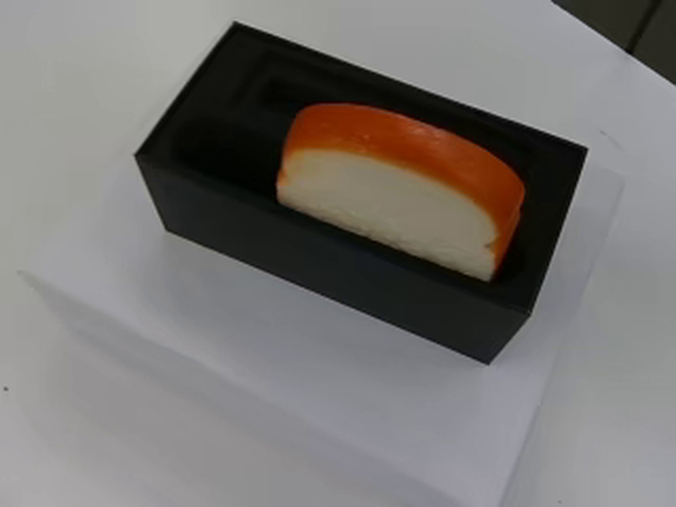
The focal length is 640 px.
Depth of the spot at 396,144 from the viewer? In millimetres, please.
~235 millimetres
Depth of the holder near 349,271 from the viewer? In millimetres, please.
~306 millimetres
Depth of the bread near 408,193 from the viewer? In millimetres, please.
~246 millimetres
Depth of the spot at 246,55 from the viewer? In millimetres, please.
~326 millimetres
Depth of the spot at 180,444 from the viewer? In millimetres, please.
~406 millimetres
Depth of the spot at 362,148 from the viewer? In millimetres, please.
~238 millimetres
